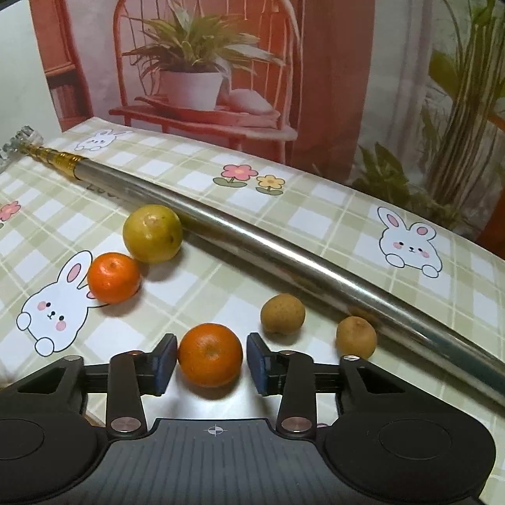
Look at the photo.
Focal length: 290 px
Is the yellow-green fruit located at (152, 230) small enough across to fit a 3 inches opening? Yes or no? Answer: Yes.
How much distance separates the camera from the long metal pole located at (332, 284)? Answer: 19.2 centimetres.
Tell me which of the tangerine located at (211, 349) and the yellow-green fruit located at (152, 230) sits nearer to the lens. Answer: The tangerine.
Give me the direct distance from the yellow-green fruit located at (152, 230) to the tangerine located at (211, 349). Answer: 10.2 centimetres.
